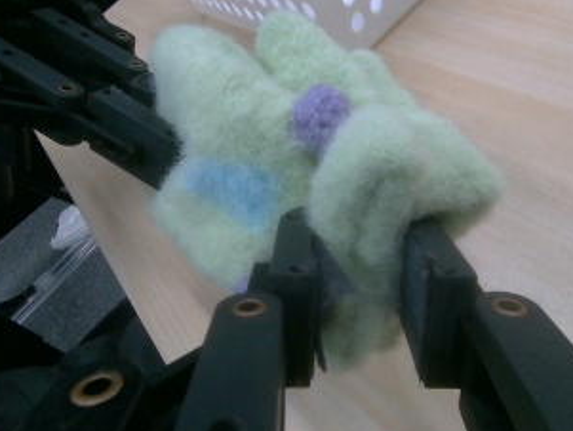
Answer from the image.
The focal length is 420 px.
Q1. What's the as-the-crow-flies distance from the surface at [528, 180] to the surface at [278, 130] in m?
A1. The direct distance between the surface at [528, 180] and the surface at [278, 130] works out to 0.109 meters.

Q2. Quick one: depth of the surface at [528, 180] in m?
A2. The distance from the camera to the surface at [528, 180] is 0.151 meters.

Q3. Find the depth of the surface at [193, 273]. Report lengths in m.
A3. Seen from the camera, the surface at [193, 273] lies at a depth of 0.207 meters.

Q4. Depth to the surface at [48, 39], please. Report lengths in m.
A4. In this image, the depth of the surface at [48, 39] is roughly 0.171 meters.

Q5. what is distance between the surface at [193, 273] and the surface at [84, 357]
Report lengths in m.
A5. A straight line from the surface at [193, 273] to the surface at [84, 357] would be 0.215 meters long.

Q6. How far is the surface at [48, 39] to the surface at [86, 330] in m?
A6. The straight-line distance between the surface at [48, 39] and the surface at [86, 330] is 1.196 meters.

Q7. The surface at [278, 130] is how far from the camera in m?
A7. The surface at [278, 130] appears at a camera distance of 0.097 meters.

